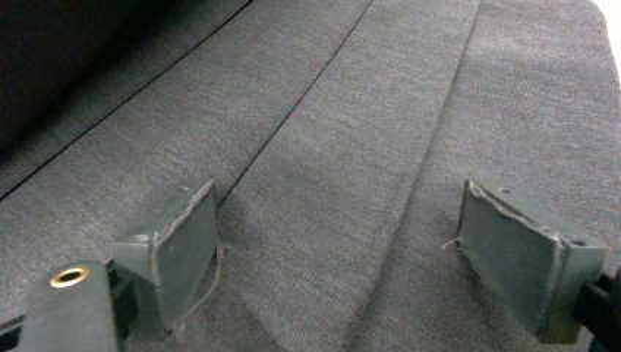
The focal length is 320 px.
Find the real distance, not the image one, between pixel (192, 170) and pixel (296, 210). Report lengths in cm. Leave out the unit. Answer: 3.5
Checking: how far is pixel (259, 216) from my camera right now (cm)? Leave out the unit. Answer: 9.0
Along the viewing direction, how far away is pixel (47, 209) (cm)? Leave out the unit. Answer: 9.6
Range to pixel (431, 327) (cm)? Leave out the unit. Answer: 8.6
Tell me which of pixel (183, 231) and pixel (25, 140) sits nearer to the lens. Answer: pixel (183, 231)
